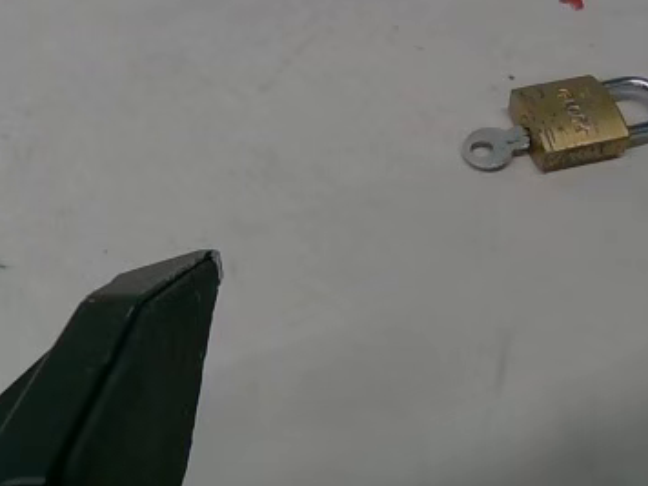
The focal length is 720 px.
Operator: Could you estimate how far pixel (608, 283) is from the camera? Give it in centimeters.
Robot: 15 cm.
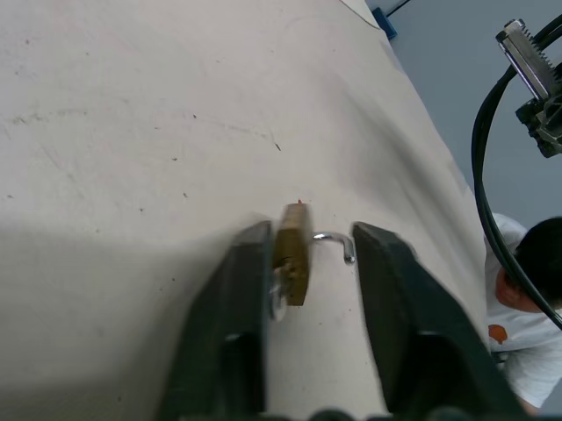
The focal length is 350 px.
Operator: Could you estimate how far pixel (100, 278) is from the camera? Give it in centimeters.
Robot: 7 cm.
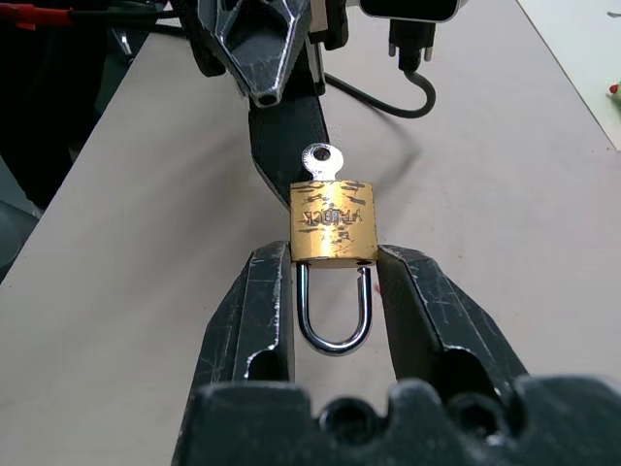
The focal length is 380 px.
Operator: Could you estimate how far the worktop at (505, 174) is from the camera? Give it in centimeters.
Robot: 29 cm.
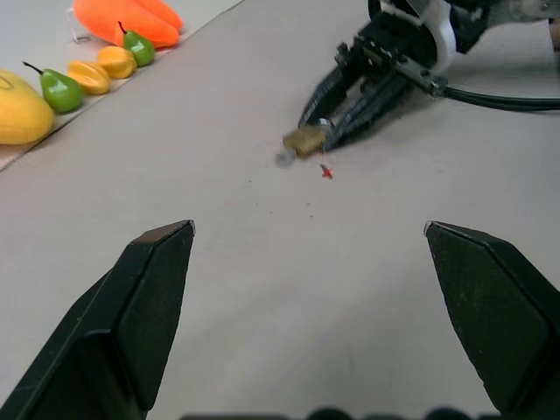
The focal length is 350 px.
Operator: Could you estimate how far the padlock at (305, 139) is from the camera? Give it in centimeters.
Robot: 25 cm.
